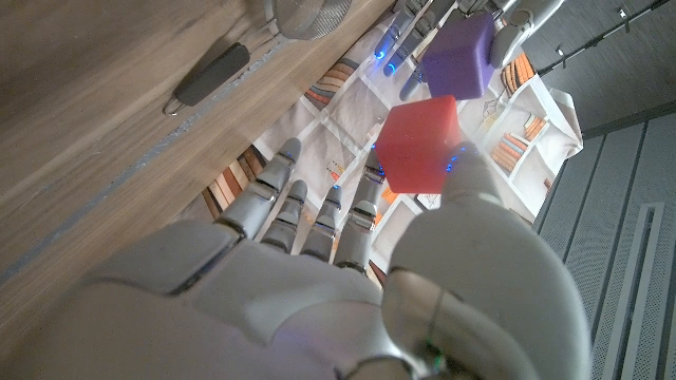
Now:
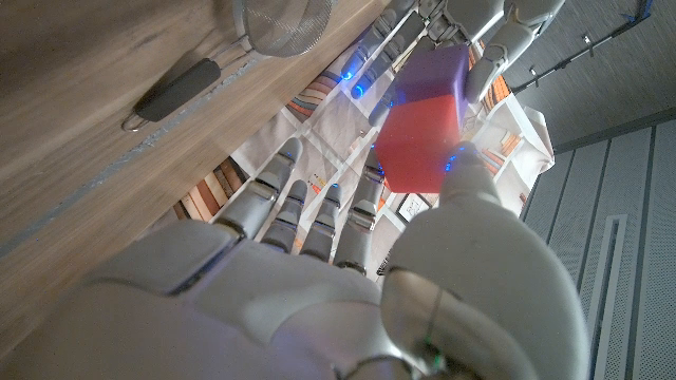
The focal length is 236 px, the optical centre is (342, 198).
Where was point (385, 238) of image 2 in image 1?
[400, 227]
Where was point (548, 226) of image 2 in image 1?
[575, 213]
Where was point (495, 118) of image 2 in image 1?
[518, 102]
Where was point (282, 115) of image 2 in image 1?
[301, 103]
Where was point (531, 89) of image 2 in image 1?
[558, 70]
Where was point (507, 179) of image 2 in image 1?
[531, 165]
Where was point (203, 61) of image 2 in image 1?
[235, 46]
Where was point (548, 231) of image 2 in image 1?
[575, 218]
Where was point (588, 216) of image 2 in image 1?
[620, 205]
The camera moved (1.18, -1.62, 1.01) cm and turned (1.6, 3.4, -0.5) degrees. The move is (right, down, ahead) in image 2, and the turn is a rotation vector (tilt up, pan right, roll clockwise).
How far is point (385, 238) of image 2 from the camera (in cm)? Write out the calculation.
In image 1: (400, 227)
Lens distortion: small
With the camera's turn undone = (400, 227) rotated by (-1.6, -3.4, 0.5) degrees = (385, 234)
Parallax in y = 234 - 238 = -4 px, too small to triangulate
Estimated depth ≈ 66.9 cm
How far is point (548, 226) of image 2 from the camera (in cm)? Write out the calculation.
In image 1: (575, 213)
Lens distortion: small
With the camera's turn undone = (575, 213) rotated by (-1.6, -3.4, 0.5) degrees = (549, 221)
Parallax in y = 221 - 226 = -5 px, too small to triangulate
Estimated depth ≈ 159.5 cm
